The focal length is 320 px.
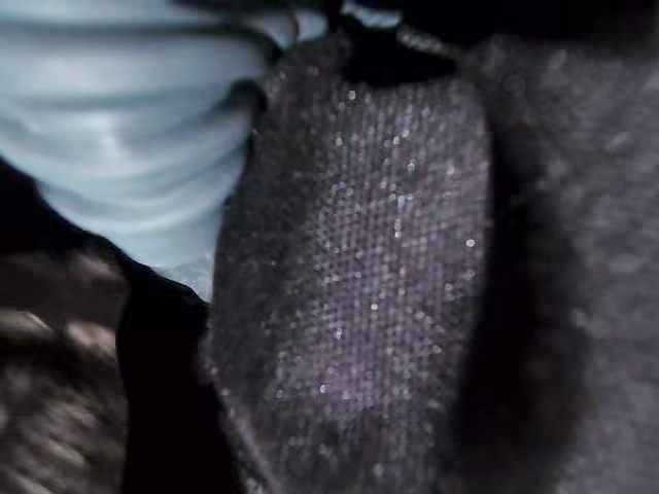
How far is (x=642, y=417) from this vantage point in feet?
0.211

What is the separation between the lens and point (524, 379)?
2.98 inches

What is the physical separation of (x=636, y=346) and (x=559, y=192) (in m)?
0.036

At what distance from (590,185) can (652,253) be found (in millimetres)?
19

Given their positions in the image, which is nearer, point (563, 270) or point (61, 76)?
point (61, 76)

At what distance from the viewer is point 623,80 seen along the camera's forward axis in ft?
0.239

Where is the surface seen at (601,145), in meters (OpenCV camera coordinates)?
(0.066, -0.027, 0.074)

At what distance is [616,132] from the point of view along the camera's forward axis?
0.241 feet

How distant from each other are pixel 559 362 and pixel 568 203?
0.037 m

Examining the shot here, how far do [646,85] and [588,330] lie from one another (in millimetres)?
56

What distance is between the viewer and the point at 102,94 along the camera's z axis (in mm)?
72

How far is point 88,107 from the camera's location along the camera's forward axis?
74mm

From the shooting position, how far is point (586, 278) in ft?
0.240

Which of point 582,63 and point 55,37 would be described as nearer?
point 55,37

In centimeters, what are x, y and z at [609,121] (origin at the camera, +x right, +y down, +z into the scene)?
(6.8, -3.2, 7.4)

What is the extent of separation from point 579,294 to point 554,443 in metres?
0.033

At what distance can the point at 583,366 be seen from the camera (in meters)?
0.071

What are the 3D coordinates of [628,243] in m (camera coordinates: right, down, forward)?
(0.068, -0.004, 0.070)

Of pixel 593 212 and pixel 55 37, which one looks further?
pixel 593 212

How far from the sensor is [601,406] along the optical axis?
0.068 m

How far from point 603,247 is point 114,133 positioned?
11.4cm
